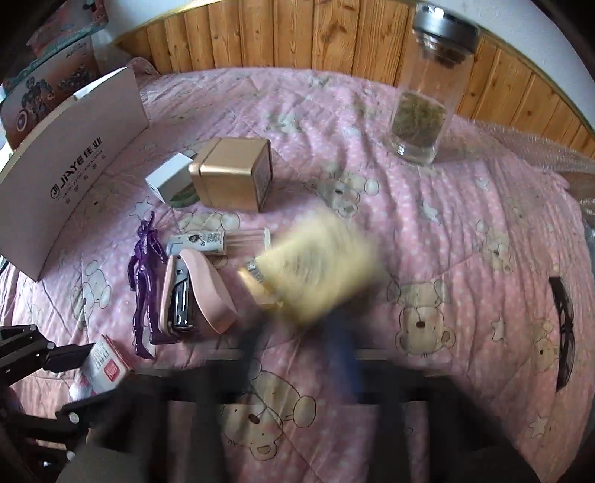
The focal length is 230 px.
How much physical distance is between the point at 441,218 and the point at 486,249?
5.8 cm

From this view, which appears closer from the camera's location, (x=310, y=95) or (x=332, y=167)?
(x=332, y=167)

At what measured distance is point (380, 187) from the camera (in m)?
0.198

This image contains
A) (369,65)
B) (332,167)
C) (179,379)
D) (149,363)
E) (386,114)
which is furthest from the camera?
(369,65)

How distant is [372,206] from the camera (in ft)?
0.609

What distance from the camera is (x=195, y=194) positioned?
0.613 feet

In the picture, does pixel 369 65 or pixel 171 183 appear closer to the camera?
pixel 171 183

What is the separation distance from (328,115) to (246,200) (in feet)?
0.639

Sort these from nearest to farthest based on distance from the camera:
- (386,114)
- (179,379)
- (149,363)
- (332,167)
(179,379) < (149,363) < (332,167) < (386,114)

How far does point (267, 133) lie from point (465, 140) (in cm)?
31.5

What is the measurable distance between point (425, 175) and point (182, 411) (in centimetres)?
30.0

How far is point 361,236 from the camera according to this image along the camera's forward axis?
17.0 centimetres

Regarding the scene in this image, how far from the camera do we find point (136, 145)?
0.250 m

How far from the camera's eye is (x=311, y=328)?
135mm

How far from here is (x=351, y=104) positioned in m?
0.290

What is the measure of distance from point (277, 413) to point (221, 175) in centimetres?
15.8

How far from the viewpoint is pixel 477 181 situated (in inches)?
8.52

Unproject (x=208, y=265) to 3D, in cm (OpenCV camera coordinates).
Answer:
(-5.6, 0.8, 13.6)

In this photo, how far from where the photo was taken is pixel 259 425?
104 millimetres

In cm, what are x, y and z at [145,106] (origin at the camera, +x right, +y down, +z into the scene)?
(-31.9, -30.7, 33.1)

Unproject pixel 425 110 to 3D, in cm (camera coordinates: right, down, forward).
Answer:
(13.6, -15.0, 18.0)

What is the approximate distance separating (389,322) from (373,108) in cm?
31.6

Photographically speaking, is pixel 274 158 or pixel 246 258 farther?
pixel 274 158
